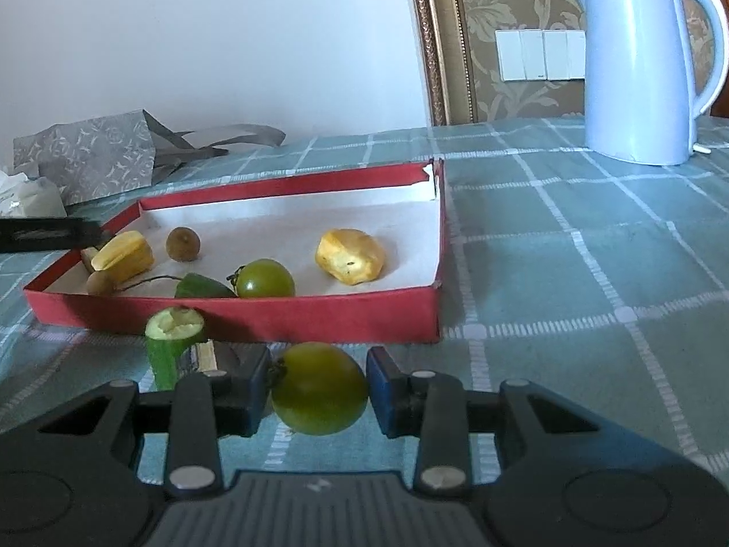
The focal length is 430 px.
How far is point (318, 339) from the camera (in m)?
0.229
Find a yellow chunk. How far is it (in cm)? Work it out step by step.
Pixel: (351, 257)
Edges: (320, 241), (382, 272)
Apparent size = √((382 - 320)² + (272 - 241)²) = 69 px
Physical size ≈ 4.7 cm
Depth = focal length · physical size / apparent size = 430 · 4.7 / 69 = 29.3 cm
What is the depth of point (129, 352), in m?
0.255
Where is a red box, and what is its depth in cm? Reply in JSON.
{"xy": [273, 317], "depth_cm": 22.6}
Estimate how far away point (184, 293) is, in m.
0.245
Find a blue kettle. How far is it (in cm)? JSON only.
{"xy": [641, 64], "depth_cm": 34.0}
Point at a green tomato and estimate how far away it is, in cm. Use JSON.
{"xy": [319, 386], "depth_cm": 12.3}
